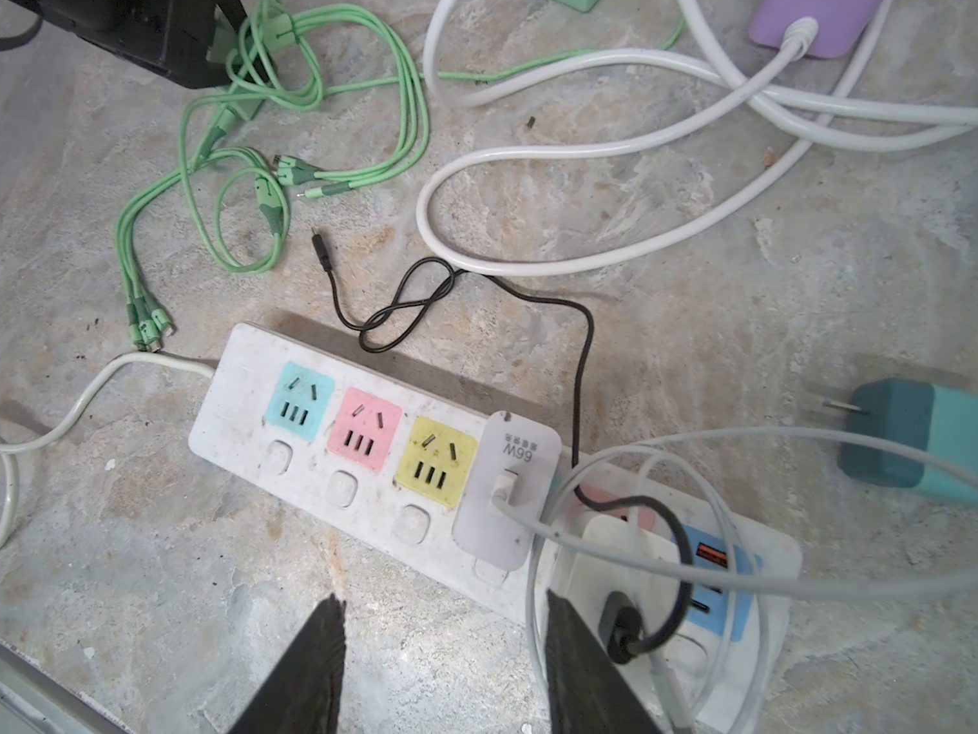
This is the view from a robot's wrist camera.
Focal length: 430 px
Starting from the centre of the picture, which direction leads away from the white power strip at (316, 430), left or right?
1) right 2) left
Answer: 1
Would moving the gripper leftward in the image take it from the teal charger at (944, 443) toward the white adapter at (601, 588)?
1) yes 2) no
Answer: 1
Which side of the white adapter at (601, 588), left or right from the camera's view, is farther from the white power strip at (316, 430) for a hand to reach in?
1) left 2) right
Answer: 2
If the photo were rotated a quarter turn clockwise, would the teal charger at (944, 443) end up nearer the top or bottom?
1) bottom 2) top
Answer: 1
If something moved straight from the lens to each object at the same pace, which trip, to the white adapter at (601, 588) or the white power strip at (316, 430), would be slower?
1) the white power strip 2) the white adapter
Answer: 1
